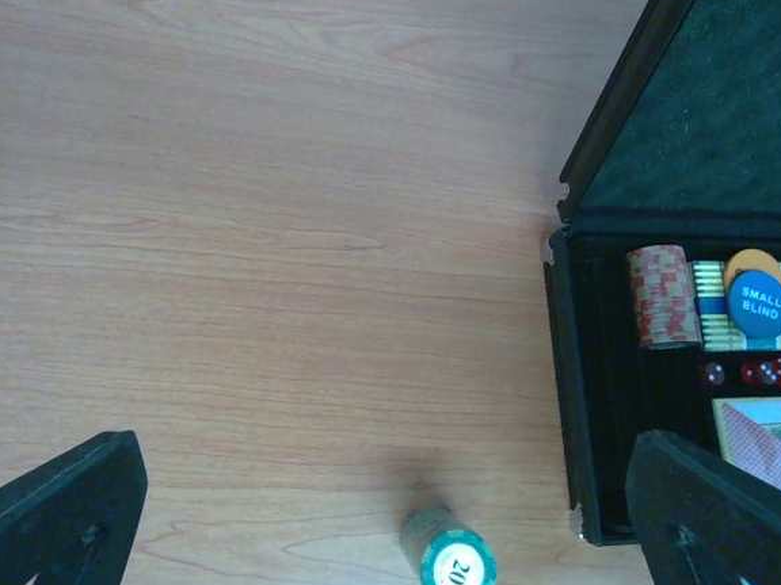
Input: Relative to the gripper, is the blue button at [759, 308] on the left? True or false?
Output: false
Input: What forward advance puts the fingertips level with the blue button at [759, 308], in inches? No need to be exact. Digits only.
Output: 10
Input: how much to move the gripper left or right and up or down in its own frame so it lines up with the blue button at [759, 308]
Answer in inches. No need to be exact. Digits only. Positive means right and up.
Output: (10, -4)
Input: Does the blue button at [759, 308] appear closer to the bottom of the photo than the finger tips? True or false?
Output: false
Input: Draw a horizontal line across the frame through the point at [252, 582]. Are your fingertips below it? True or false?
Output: false
